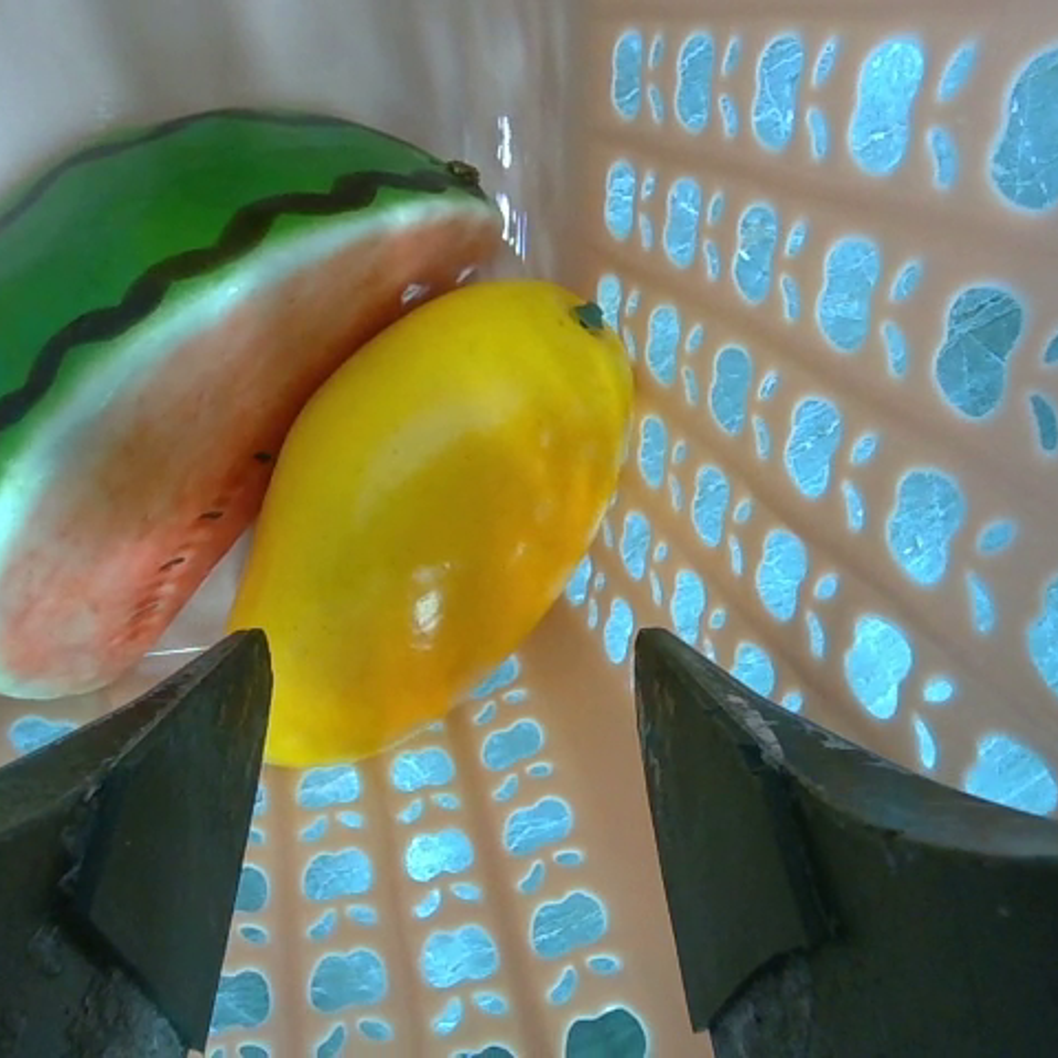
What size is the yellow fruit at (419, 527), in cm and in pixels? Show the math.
Actual size ≈ 11.3 cm
Endpoints: (300, 765), (542, 282)
Size in the image = sqrt((542 - 300)^2 + (765 - 282)^2) = 540 px
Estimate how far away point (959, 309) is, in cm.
9.3
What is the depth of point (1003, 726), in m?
0.094
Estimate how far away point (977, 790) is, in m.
0.099
